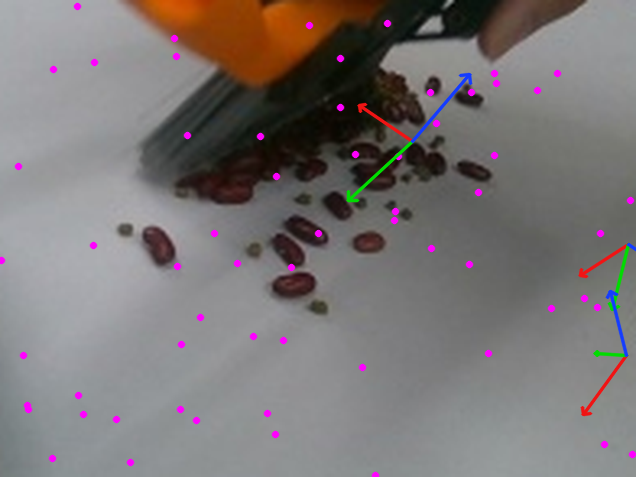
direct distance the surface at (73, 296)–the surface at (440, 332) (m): 0.122
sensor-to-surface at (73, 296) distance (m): 0.214
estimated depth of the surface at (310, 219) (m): 0.273
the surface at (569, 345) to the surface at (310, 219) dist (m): 0.101
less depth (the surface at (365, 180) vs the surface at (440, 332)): surface at (440, 332)
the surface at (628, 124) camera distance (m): 0.406
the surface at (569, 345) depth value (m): 0.260
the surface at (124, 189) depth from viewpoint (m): 0.257
